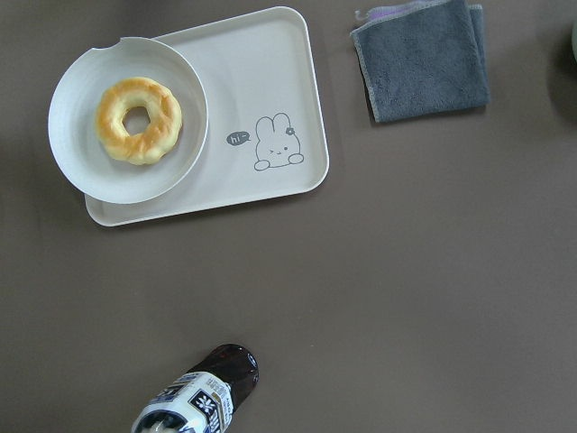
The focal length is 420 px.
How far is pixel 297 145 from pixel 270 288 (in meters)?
0.17

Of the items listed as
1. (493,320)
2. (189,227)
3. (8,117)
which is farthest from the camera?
(8,117)

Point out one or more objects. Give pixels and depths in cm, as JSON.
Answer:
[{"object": "plate", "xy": [77, 135], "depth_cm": 51.8}, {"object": "doughnut", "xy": [115, 135], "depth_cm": 48.7}, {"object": "bottle", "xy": [194, 397], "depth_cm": 34.2}, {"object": "brown tabletop", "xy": [433, 299], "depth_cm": 45.1}, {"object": "grey cloth", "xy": [423, 59], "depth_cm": 45.7}, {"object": "tray", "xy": [271, 81], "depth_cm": 49.4}]

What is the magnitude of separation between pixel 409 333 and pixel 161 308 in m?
0.29

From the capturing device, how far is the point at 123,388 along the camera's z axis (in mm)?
510

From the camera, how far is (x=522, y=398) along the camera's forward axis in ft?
1.41

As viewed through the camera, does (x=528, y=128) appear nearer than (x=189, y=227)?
Yes

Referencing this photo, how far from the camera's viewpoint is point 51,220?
1.771ft

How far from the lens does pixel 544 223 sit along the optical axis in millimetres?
434

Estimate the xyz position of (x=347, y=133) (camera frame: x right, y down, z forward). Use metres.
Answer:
(0.066, -0.093, 0.476)

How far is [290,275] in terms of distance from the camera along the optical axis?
0.48m

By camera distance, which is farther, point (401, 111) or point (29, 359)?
point (29, 359)

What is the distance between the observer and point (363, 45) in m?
0.47

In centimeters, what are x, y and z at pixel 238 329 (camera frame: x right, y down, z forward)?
(-6.0, 13.4, 48.8)

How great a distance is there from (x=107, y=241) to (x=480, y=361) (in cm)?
45.4

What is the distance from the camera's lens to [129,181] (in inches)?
20.13

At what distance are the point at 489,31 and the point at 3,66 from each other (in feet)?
2.03

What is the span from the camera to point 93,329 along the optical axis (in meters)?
0.52
